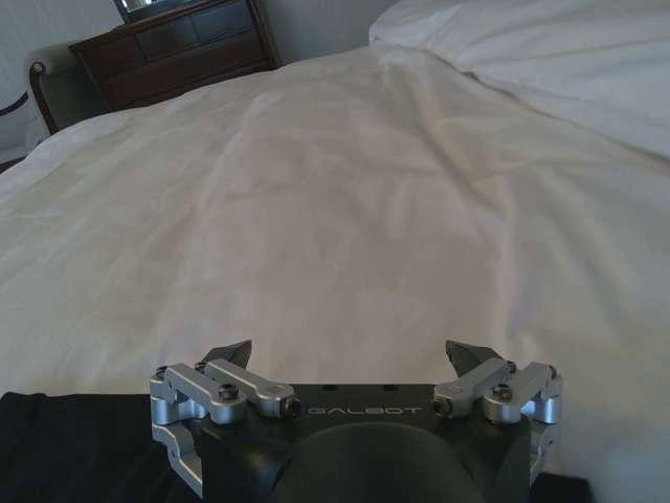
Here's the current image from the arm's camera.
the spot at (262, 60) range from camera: 2.53 metres.
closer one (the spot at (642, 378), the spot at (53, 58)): The spot at (642, 378).
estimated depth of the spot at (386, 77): 0.71 metres.
